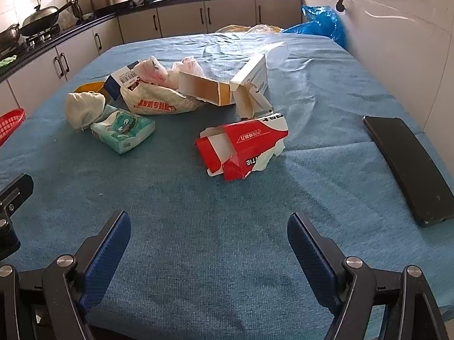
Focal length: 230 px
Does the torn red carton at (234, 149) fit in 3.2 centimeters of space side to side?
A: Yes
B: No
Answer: B
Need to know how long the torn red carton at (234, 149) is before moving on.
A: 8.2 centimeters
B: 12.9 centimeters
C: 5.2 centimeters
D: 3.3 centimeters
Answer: A
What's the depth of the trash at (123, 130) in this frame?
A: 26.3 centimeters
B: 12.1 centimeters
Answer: A
